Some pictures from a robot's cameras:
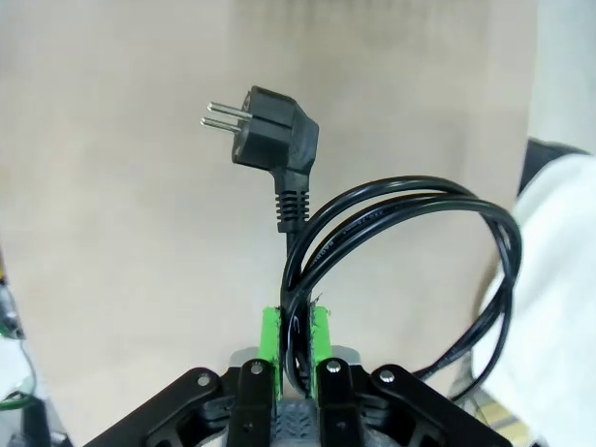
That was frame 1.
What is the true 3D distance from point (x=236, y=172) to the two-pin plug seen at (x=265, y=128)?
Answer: 19.3 cm
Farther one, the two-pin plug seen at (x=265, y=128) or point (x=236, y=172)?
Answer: Point (x=236, y=172)
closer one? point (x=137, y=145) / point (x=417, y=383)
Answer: Point (x=417, y=383)
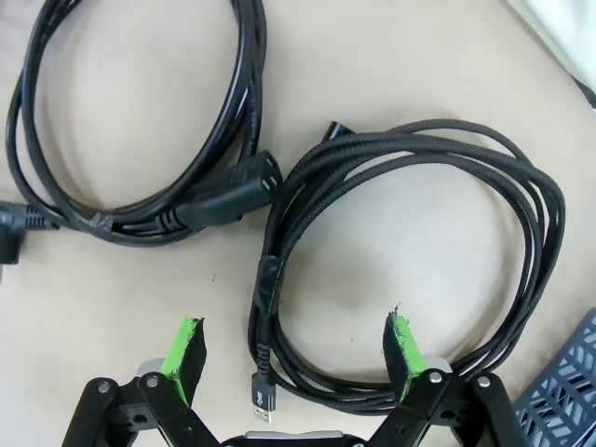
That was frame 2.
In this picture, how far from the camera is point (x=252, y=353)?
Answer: 17.4 cm
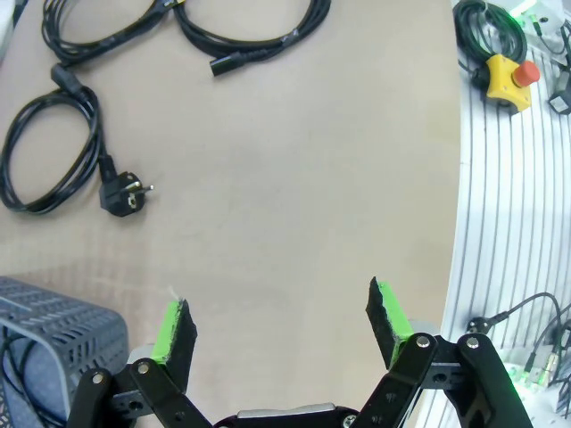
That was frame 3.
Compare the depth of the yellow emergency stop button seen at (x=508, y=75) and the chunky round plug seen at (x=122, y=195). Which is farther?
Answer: The yellow emergency stop button
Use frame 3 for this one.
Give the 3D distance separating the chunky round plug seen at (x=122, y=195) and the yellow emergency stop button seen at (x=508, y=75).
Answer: 56.0 cm
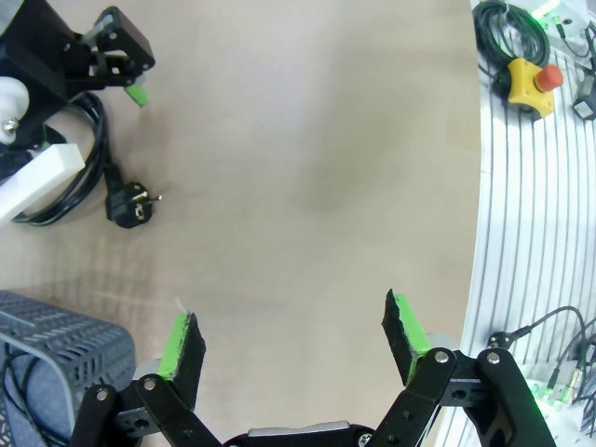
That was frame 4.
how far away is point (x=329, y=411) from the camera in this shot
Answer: 28.3 cm
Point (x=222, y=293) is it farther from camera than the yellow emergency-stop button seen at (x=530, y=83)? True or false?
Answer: False
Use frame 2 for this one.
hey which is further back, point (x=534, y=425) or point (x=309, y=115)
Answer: Point (x=534, y=425)
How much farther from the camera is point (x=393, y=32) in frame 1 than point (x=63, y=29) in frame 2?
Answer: 14.2 cm
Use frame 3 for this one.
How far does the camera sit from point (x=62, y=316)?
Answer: 21.1 cm
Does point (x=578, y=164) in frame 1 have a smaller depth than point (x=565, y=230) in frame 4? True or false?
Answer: True
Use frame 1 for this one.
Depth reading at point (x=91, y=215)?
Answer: 31.8 cm
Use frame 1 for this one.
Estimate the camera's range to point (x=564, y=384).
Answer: 24.0 cm
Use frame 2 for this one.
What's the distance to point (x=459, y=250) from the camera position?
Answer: 17.1 cm
